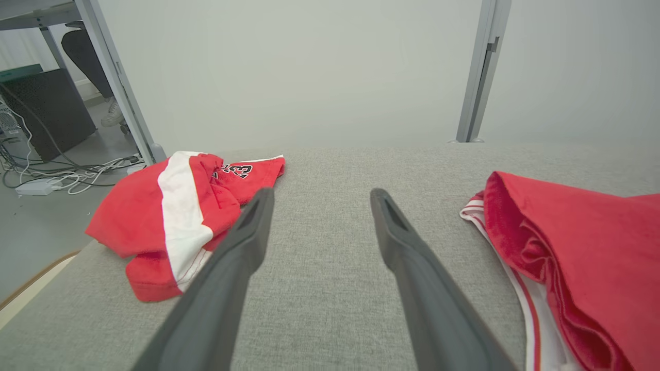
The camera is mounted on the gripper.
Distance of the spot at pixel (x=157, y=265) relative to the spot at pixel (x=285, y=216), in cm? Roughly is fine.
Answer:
About 12 centimetres apart.
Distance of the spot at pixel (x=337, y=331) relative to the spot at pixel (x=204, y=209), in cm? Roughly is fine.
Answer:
About 18 centimetres apart.
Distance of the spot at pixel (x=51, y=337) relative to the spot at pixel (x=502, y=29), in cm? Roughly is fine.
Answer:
About 87 centimetres apart.
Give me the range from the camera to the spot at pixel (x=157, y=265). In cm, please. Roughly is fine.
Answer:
Depth: 20 centimetres.
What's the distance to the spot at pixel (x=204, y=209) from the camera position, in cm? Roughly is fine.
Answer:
The camera is 26 centimetres from the spot at pixel (x=204, y=209).
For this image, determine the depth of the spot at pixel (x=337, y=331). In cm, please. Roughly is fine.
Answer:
Estimated at 17 centimetres.
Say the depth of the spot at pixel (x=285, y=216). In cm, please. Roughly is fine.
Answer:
Maybe 28 centimetres.
